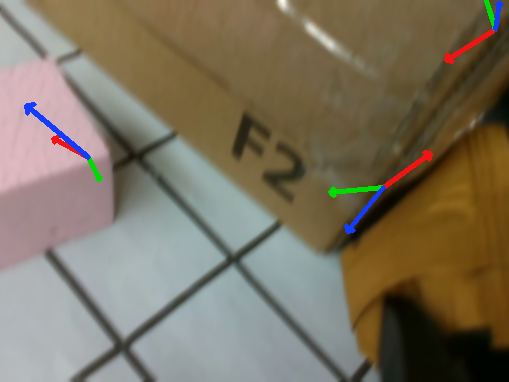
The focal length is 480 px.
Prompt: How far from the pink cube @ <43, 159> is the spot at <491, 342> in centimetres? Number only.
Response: 10.8

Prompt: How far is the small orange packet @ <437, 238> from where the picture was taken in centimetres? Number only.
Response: 10.8

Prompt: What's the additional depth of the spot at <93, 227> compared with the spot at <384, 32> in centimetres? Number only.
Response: 4.5

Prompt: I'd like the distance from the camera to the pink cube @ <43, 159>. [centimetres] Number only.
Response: 11.0

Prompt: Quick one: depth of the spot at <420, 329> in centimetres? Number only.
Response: 9.6

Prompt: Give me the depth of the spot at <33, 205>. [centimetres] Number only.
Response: 11.4

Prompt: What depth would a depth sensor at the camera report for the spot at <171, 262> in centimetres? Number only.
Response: 13.9

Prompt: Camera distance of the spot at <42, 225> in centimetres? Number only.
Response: 12.3

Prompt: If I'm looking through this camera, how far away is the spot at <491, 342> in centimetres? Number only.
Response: 10.7

